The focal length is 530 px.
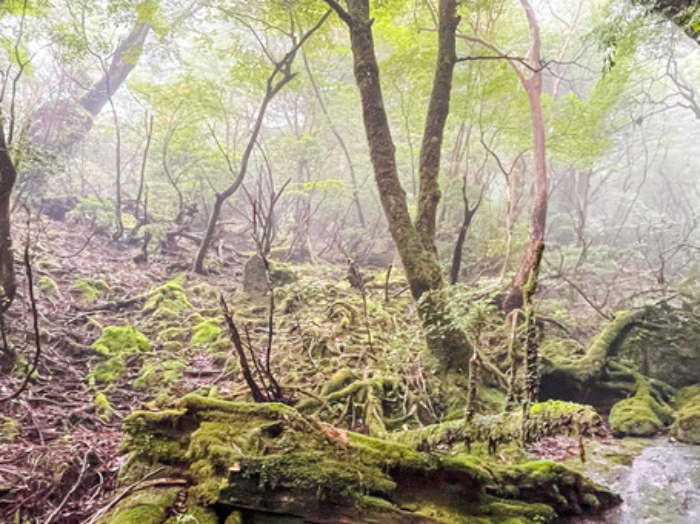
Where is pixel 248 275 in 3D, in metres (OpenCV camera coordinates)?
(-2.26, 0.32, 11.80)

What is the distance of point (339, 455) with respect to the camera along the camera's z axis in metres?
3.84

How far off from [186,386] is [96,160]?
19352mm

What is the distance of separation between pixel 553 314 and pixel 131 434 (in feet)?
27.7

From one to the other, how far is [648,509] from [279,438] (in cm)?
355

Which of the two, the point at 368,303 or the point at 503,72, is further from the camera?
the point at 503,72

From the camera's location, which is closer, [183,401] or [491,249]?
[183,401]

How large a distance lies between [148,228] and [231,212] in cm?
538

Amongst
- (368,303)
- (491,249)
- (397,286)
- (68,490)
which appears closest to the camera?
(68,490)

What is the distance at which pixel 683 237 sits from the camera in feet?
57.7

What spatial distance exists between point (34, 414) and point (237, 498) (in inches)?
141

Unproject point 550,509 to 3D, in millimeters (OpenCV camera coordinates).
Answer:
(1704, 2111, 4435)

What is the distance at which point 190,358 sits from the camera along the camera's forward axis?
837 cm

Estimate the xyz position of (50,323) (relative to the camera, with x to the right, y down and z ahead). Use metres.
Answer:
(-4.81, 1.00, 8.47)

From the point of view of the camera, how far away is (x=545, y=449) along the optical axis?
259 inches

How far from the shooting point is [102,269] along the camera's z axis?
1261 cm

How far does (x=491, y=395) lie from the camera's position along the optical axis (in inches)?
303

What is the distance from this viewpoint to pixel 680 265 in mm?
17067

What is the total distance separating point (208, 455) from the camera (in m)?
3.85

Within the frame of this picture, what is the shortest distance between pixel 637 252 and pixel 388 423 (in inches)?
556

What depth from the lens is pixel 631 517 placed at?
4718 mm

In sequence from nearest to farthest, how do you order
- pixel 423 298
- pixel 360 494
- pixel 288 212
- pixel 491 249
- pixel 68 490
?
pixel 360 494, pixel 68 490, pixel 423 298, pixel 491 249, pixel 288 212

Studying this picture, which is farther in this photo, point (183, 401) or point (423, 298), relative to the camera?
point (423, 298)
